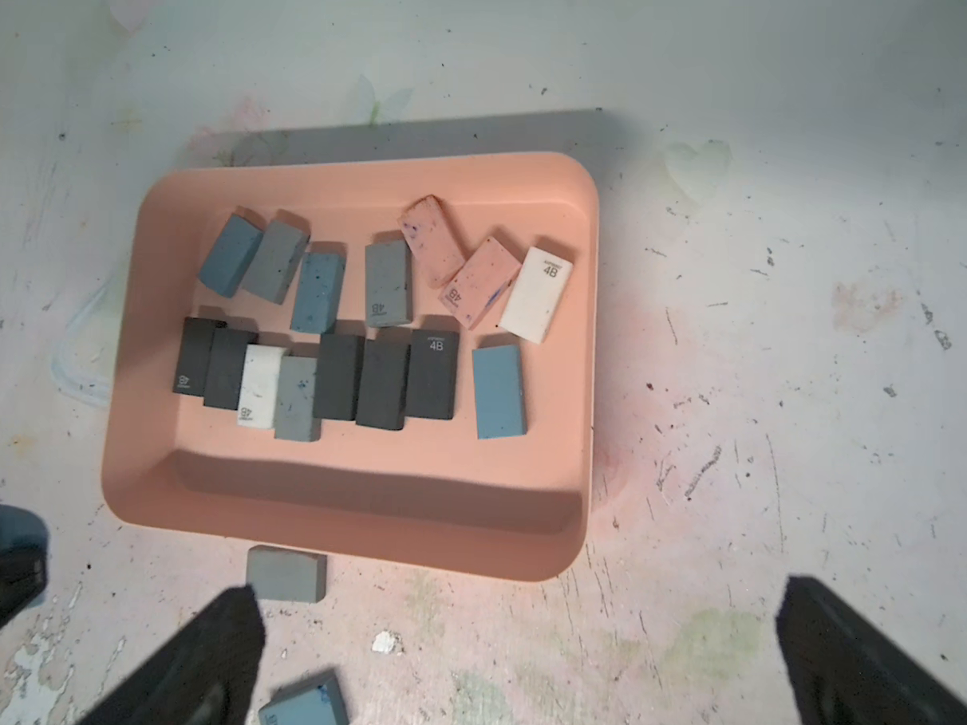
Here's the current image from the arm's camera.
**Question:** If the shallow salmon-pink plastic storage box at (428, 494) is your reference, is the blue eraser at (496, 362) up or down in this image?
Options: up | down
**Answer:** up

**Question:** In which horizontal direction in the image should the gripper be moved to increase its clearance from the black eraser at (432, 352)?
Options: left | right
**Answer:** right

**Question:** Quick one: is the gripper right or left of the shallow salmon-pink plastic storage box at (428, 494) in the frame?
Options: right | left
**Answer:** right

**Question:** quick one: in the image, would the black eraser at (432, 352) go down or up to get to the shallow salmon-pink plastic storage box at (428, 494)?
Options: up | down
**Answer:** down

